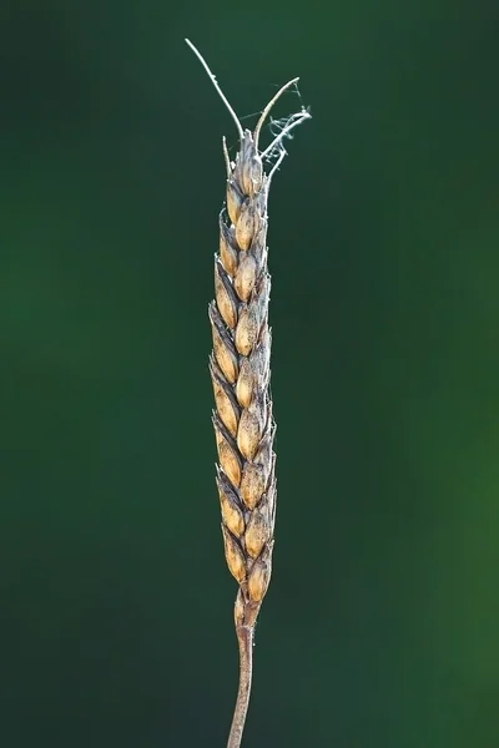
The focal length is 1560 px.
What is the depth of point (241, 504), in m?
0.21
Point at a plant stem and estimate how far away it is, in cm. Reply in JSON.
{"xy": [243, 683], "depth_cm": 20.1}
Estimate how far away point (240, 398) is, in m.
0.21
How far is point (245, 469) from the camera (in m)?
0.21
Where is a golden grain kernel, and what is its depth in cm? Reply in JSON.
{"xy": [222, 347], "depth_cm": 20.8}
